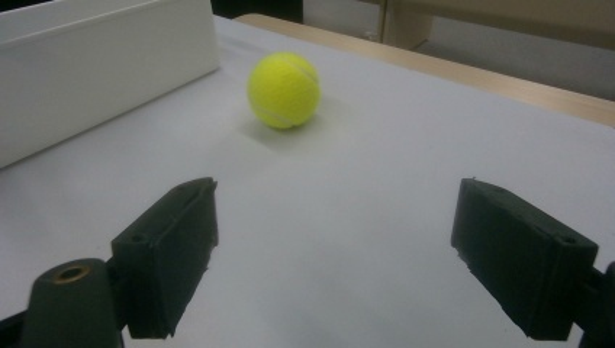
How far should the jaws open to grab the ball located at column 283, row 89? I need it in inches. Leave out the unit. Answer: 2.5
